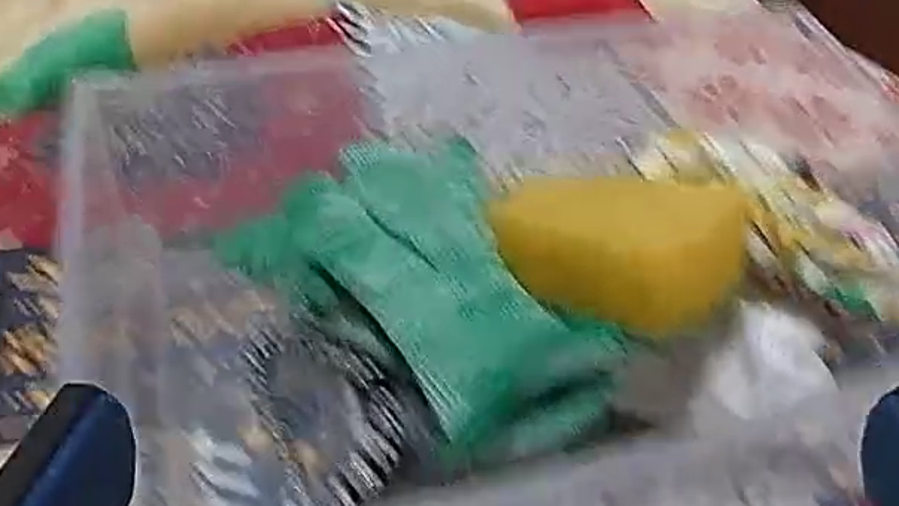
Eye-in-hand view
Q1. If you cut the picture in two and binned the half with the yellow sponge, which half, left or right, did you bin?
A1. right

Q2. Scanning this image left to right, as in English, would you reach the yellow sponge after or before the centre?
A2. after

